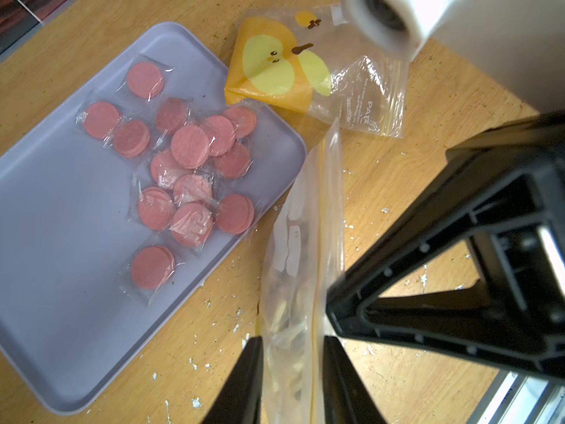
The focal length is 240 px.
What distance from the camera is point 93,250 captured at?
0.275 metres

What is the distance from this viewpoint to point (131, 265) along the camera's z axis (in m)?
0.268

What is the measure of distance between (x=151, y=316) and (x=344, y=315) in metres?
0.251

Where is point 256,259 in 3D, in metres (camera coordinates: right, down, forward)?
(-0.029, 0.053, 0.279)

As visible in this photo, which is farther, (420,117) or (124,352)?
(420,117)

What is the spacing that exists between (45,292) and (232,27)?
37.6cm

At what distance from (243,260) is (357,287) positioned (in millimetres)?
208

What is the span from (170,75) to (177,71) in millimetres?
10

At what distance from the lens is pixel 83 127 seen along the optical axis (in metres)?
0.297

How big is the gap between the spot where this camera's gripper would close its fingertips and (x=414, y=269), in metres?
0.056

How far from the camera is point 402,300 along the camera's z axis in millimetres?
94

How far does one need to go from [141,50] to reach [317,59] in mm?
234

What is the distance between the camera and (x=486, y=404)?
254 millimetres

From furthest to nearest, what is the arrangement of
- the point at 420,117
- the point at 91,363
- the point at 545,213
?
the point at 420,117 > the point at 91,363 > the point at 545,213

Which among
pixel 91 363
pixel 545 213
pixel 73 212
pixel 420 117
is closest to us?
pixel 545 213

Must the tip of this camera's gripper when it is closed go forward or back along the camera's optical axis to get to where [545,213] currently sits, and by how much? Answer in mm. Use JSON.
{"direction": "back", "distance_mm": 41}

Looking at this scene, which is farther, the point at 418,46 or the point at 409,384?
the point at 409,384

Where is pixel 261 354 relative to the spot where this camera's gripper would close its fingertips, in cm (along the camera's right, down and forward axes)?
(-1.0, -0.2, -0.7)

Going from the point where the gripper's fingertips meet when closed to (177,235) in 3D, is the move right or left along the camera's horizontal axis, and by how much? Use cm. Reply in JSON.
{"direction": "left", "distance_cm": 12.0}

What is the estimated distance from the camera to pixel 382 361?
263 mm

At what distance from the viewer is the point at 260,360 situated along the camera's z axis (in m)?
0.086

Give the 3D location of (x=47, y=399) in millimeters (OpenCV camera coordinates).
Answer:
(-245, 183, 252)

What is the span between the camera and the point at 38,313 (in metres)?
0.264

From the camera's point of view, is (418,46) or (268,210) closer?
(418,46)

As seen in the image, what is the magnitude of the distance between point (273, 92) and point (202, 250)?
0.179 metres

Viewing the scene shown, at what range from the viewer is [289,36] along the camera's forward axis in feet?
0.893

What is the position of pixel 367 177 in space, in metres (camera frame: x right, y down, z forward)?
(0.107, -0.040, 0.295)
